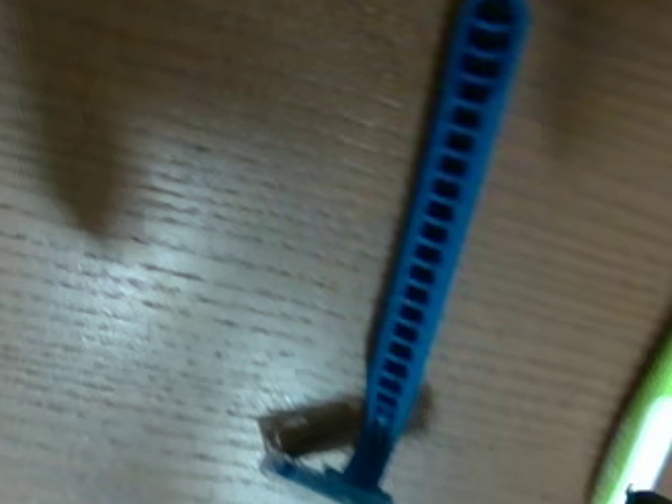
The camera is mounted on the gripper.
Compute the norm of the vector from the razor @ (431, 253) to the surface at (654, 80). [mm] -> It comes to 52 mm.
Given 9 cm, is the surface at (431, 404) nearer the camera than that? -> no
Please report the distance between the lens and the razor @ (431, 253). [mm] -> Estimated at 140 mm.
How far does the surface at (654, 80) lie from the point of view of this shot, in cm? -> Close to 13.2 cm.
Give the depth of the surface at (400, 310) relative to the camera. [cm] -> Its depth is about 14.4 cm.
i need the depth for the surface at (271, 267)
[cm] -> Approximately 13.9 cm.
